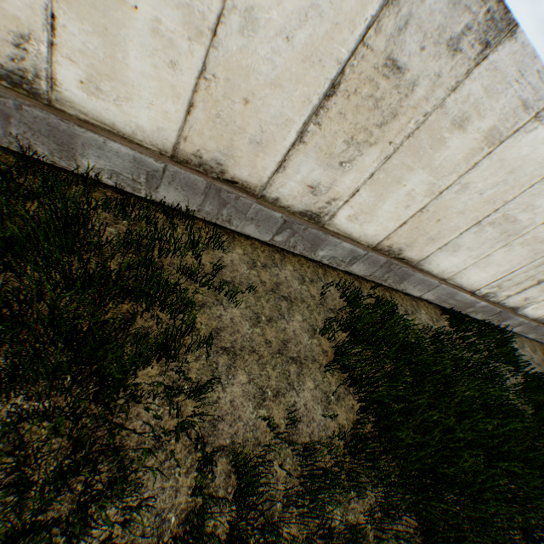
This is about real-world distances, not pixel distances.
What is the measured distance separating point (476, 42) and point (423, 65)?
1.64 ft

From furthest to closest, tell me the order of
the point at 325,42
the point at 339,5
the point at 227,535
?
the point at 325,42 > the point at 339,5 > the point at 227,535

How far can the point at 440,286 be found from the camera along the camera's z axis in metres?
6.32

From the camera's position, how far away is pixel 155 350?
7.95ft

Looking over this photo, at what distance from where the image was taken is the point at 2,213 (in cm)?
243

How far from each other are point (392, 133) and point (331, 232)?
170 centimetres

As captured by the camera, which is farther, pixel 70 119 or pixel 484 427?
pixel 484 427

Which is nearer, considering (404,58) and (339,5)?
(339,5)

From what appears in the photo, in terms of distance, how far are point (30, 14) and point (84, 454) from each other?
3.55 meters

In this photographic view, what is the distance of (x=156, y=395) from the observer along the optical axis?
8.50 feet

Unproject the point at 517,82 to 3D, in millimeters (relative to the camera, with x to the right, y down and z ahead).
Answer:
(2750, -2131, 3051)

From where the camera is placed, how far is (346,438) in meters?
3.44

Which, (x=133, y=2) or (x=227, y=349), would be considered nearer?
(x=133, y=2)

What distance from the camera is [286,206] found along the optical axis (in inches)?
163

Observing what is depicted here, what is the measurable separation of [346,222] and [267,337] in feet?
7.52

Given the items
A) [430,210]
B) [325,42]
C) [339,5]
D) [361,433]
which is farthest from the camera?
[430,210]

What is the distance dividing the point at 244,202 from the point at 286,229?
0.85 meters

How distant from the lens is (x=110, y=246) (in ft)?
9.96

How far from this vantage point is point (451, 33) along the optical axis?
265cm

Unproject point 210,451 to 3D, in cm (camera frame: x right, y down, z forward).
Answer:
(-57, 165, 250)

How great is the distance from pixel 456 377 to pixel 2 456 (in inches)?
243

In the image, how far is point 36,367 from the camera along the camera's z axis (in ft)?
6.81

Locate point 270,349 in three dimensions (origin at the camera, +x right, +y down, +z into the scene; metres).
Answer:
(-0.02, 1.03, 3.60)
